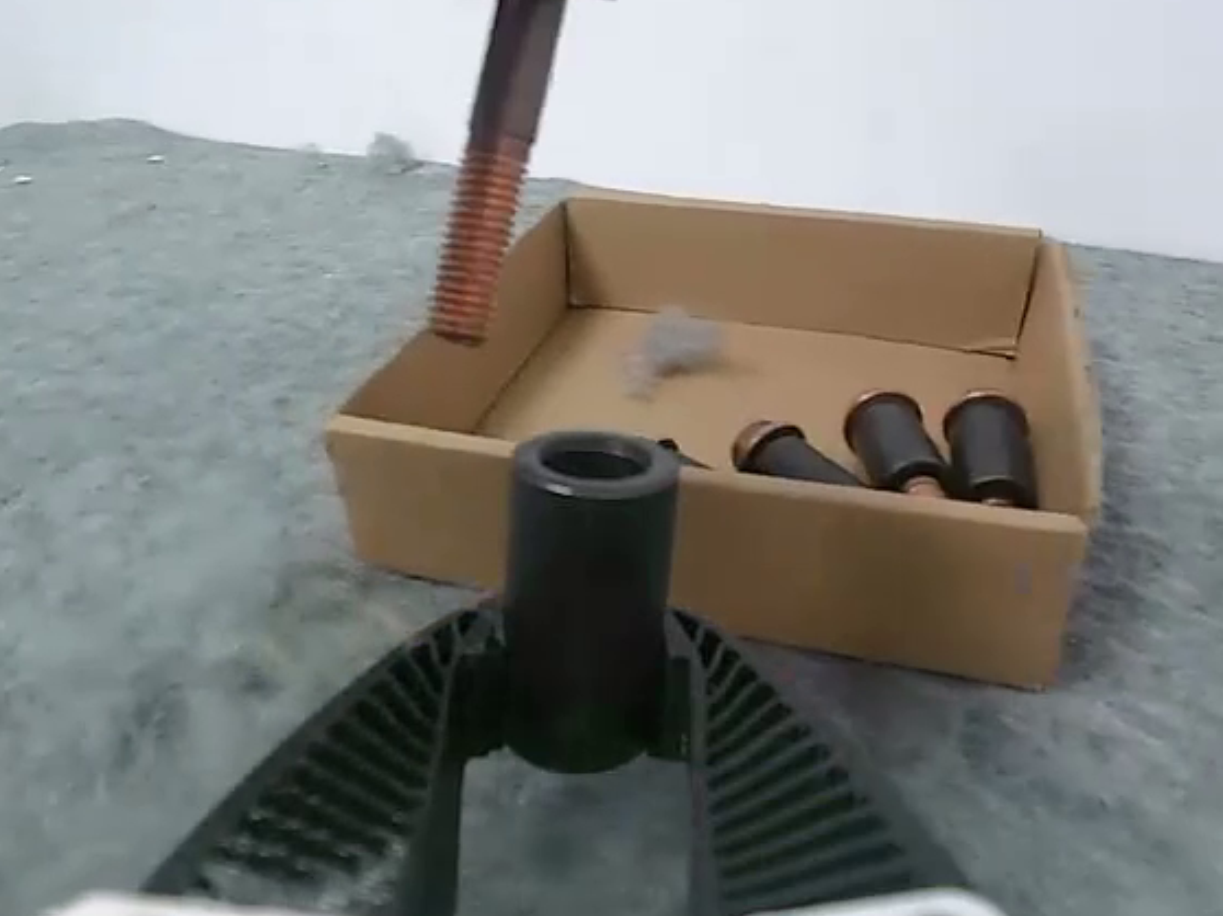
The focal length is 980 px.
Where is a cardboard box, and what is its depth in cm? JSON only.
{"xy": [836, 307], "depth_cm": 32.5}
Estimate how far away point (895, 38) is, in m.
0.399
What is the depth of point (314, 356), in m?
0.340
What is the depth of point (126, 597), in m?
0.232
